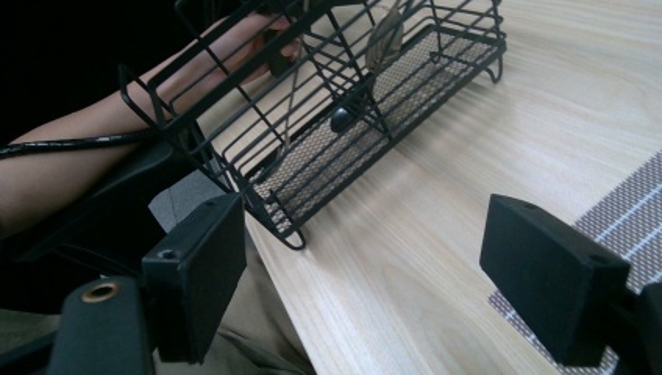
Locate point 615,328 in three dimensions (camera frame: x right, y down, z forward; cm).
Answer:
(5.3, 2.6, 6.3)

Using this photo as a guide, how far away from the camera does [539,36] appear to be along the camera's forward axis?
260mm

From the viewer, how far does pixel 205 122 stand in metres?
0.44

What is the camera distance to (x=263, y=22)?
0.34m

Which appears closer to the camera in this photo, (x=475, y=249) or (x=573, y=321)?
(x=573, y=321)

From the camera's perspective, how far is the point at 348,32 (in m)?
0.40

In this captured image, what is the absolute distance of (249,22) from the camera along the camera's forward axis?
34.1 cm

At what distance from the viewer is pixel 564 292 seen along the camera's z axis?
0.07m

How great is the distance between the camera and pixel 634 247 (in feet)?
0.52

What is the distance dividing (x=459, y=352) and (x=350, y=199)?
124 mm

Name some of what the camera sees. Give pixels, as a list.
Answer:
- basket [352, 102]

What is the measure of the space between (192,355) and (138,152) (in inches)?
14.35

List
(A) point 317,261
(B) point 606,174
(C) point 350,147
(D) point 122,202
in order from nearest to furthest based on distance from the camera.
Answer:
(B) point 606,174, (A) point 317,261, (C) point 350,147, (D) point 122,202

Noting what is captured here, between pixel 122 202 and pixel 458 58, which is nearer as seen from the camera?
pixel 458 58

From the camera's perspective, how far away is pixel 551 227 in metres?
0.08

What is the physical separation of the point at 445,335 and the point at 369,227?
8.3cm

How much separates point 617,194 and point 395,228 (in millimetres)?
118

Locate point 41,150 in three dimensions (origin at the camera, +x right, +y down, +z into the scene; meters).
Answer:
(-0.285, -0.036, 0.332)
